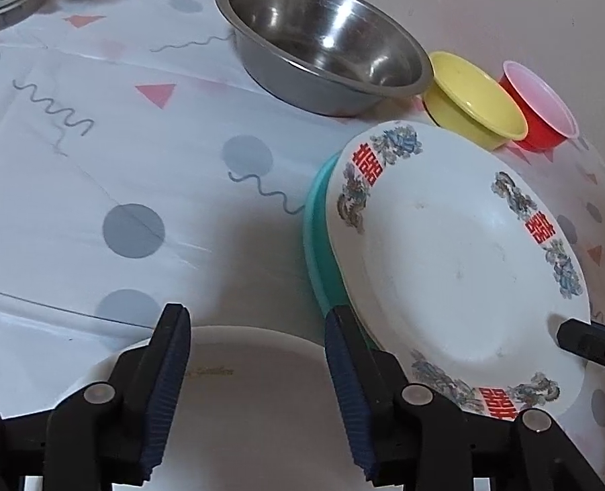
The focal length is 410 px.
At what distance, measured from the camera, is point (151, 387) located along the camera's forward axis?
3.26 inches

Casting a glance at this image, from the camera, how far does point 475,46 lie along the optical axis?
451 mm

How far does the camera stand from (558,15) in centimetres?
40.7

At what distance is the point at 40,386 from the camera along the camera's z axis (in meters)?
0.132

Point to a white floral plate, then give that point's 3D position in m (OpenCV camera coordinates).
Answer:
[251, 489], at (-0.017, 0.098, 0.143)

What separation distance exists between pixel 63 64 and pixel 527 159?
0.436 m

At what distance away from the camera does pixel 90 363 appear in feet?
0.480

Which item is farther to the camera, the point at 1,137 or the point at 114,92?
the point at 114,92

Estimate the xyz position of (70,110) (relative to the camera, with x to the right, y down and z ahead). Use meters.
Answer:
(-0.136, -0.078, 0.206)

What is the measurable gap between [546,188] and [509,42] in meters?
0.219

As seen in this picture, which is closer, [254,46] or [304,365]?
[304,365]

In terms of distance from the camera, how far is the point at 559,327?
22.2 cm

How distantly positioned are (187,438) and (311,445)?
0.053 meters

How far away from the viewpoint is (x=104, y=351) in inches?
5.96

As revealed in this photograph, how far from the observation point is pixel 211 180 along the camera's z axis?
0.219 m

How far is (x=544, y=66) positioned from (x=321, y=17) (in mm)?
376

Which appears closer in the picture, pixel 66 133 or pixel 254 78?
pixel 66 133

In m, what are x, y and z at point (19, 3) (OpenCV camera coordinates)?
(-0.219, -0.188, 0.225)
